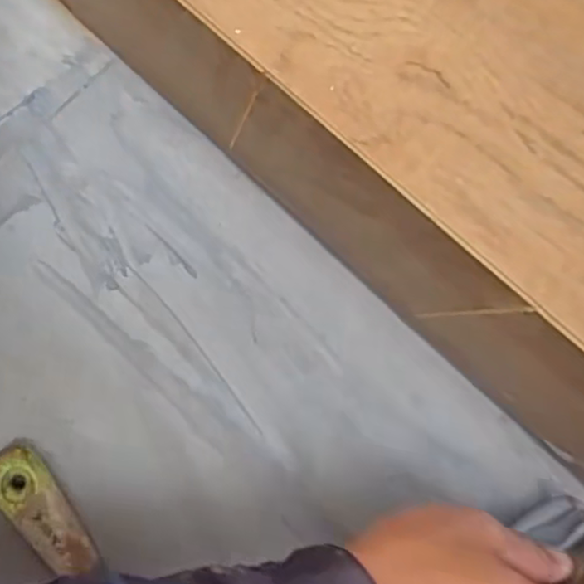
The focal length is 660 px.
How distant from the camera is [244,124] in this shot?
35.8 centimetres

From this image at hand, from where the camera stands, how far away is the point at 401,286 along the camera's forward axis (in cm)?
41.2

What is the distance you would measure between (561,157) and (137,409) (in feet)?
0.876

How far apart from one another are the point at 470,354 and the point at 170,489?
7.44 inches

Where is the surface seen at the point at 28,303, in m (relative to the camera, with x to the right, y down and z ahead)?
(-0.166, 0.008, 0.402)

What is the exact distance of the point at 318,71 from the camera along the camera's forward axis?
29.6cm

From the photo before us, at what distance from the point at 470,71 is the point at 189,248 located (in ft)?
0.664

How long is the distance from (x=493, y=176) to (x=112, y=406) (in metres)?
0.251

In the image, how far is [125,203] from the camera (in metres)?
0.420

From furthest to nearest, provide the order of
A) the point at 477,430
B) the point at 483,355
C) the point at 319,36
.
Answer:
the point at 477,430 > the point at 483,355 > the point at 319,36

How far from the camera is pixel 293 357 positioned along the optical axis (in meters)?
0.439

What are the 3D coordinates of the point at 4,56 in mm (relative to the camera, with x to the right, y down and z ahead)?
(-197, -160, 404)

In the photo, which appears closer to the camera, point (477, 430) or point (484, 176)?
point (484, 176)

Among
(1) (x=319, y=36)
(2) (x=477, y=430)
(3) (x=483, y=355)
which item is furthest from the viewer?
(2) (x=477, y=430)

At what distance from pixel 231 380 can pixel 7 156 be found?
20.3 cm

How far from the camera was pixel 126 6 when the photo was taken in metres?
0.342

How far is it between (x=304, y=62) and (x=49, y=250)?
0.213 m

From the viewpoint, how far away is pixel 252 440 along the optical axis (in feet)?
1.409

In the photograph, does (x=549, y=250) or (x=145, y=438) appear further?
(x=145, y=438)

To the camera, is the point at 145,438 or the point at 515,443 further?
the point at 515,443

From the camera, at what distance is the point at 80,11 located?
1.338 feet

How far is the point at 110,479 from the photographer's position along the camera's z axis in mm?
412

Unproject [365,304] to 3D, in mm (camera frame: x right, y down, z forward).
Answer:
(42, 2, 448)
